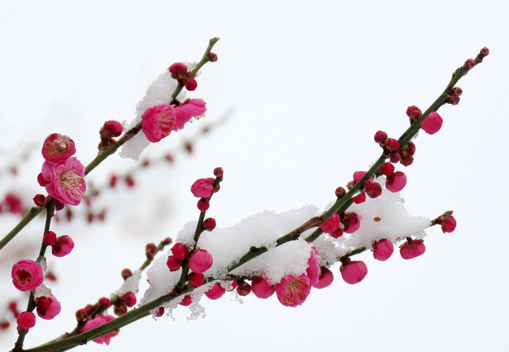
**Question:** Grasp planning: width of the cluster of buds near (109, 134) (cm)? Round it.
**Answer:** 1 cm.

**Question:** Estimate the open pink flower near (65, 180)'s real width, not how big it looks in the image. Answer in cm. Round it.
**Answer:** 2 cm.

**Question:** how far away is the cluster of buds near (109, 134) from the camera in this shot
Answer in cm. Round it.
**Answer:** 28 cm.

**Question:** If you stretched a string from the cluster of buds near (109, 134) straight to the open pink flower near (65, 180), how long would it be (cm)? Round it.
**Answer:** 3 cm.

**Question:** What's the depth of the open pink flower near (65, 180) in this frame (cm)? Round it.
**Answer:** 27 cm.

